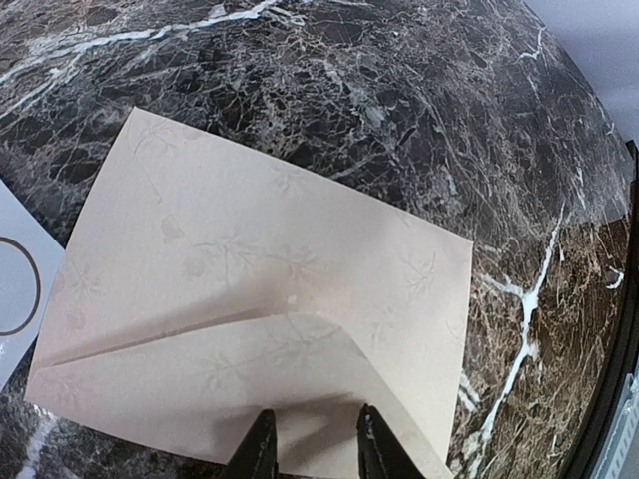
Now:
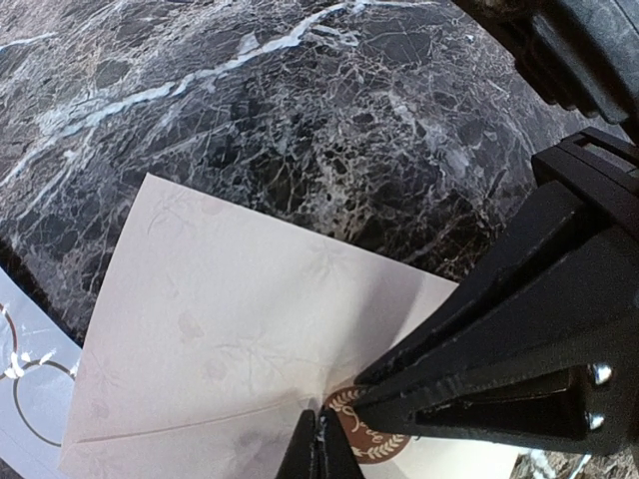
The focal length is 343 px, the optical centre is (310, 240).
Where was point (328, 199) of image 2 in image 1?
[269, 125]
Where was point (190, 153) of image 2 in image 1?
[161, 80]
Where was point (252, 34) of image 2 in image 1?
[221, 5]
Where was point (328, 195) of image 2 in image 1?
[270, 122]
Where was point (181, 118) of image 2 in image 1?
[157, 55]
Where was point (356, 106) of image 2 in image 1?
[297, 66]
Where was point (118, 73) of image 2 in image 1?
[107, 16]
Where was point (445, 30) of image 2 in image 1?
[376, 25]
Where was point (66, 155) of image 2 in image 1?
[52, 71]
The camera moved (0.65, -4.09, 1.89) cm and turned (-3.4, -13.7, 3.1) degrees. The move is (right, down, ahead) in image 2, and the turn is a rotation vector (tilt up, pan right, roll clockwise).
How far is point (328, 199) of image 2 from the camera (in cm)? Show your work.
In image 1: (269, 125)
Lens distortion: small
Corrected for the turn = (269, 125) rotated by (3.4, 13.7, -3.1) degrees = (345, 102)
Shift in y = 102 − 199 = -97 px
Pixels from centre = 102 − 240 = -138 px
Depth = (focal length × move down − pixels from centre × move ahead) / shift = (343 × (-4.09) − (-138) × 1.89) / (-97) = (-1402.87 − (-260.82)) / (-97) = -1142.05 / (-97) = 11.8 cm
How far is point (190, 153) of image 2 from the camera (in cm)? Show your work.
In image 1: (161, 80)
Lens distortion: too large to triangulate
Estimated depth ≈ 11.0 cm
